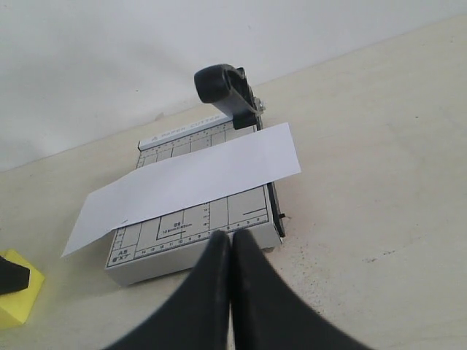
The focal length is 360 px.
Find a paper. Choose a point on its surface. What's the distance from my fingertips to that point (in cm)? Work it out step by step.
Where the fingertips would meet: at (230, 254), depth: about 12.0 cm
Paper: at (168, 186), depth: about 43.0 cm
Ahead = object depth - fingertip depth = 43.0 - 12.0 = 31.0 cm
Right of the fingertips: about -7.6 cm
Down from the fingertips: about 0.1 cm
Distance = sqrt(ahead^2 + right^2 + down^2) = sqrt(31.0^2 + (-7.6)^2 + 0.1^2) = 31.9 cm
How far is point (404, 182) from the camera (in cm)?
35.7
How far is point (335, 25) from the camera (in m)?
0.571
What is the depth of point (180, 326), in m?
0.066
